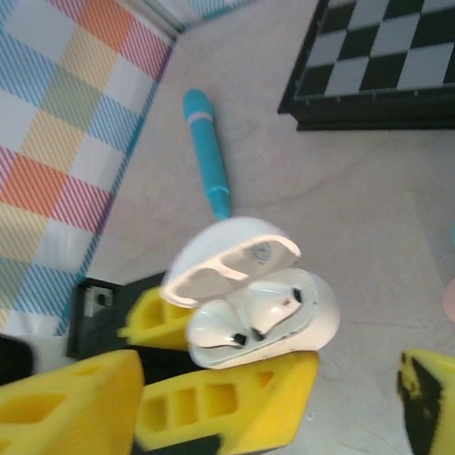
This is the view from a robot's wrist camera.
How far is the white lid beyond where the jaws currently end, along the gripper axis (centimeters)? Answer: The forward offset of the white lid from the gripper's fingertips along the gripper's pointing direction is 2.6 cm.
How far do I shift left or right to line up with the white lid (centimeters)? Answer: The sideways correction needed to align the end effector with the white lid is 1.0 cm to the left.
